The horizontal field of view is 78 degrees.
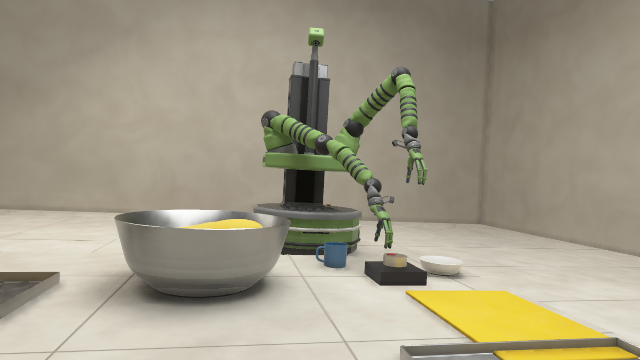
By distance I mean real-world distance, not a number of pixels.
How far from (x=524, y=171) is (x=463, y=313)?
3.31 m

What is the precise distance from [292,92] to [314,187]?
591 mm

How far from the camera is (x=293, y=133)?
2.05 meters

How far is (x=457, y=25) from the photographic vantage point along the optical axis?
4.53 metres

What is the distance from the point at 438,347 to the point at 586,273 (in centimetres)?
174.0

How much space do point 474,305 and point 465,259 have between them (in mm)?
1208

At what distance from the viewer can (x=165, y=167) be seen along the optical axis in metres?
3.90

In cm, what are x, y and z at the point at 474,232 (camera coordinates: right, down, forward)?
(146.4, 49.8, 376.1)

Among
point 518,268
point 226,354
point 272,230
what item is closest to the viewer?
point 226,354

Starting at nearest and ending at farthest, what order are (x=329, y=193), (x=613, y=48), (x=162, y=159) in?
(x=613, y=48) → (x=162, y=159) → (x=329, y=193)

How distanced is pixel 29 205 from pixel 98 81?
4.294 feet

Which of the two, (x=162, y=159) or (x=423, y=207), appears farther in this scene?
(x=423, y=207)

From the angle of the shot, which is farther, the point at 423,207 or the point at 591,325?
the point at 423,207

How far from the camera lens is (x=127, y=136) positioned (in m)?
3.82

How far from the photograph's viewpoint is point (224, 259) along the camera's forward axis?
110.6cm

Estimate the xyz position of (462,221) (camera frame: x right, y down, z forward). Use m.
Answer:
(1.644, 0.479, 4.577)

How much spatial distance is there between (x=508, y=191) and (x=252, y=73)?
2942 mm

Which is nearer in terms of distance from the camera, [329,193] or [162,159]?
[162,159]

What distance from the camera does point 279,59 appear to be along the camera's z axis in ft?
13.50

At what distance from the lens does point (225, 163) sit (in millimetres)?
4017

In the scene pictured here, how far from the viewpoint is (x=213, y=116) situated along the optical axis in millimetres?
3986

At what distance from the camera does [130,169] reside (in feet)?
12.58

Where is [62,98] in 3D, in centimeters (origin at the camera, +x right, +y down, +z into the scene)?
(-240.3, -76.1, 370.3)
